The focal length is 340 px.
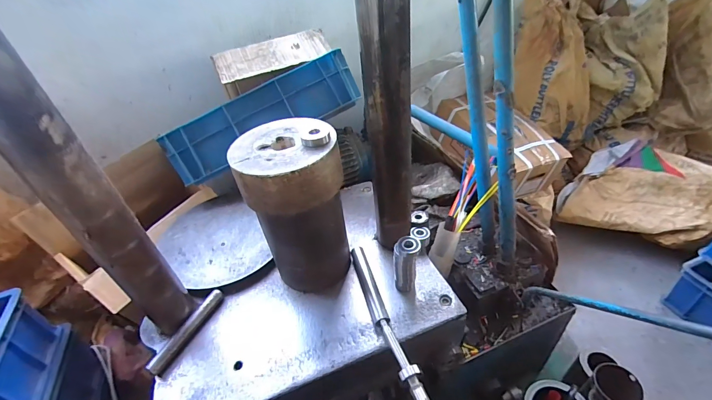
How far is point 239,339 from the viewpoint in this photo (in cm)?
52.7

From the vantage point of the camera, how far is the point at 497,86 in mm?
477

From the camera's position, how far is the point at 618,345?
2.930 feet

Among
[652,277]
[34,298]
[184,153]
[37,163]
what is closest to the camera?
[37,163]

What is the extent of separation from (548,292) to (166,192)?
0.892 metres

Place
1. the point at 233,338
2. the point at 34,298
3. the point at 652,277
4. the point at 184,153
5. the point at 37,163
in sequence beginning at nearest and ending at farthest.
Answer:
1. the point at 37,163
2. the point at 233,338
3. the point at 184,153
4. the point at 34,298
5. the point at 652,277

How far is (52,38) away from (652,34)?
5.584 feet

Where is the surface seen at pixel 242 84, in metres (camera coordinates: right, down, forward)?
(-0.260, -0.266, 0.779)

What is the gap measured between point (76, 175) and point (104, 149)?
0.693 m

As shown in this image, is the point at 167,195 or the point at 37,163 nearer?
the point at 37,163

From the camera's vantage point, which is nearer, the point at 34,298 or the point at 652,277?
the point at 34,298

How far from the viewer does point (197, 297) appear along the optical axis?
0.592m

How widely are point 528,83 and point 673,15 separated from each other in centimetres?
56.5

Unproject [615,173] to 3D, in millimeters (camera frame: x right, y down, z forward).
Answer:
(901, -94, 1177)

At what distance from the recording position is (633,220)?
1.033 m

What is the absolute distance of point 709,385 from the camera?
797mm

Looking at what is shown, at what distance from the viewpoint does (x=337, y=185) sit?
0.481 m

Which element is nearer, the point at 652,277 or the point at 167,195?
the point at 167,195

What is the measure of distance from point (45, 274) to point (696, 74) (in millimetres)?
2092

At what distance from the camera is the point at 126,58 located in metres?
0.868

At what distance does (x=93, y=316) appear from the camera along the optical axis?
92.7 cm

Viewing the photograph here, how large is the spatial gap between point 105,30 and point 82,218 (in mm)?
689

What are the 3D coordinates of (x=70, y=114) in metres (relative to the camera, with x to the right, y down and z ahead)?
(-0.727, -0.217, 0.864)
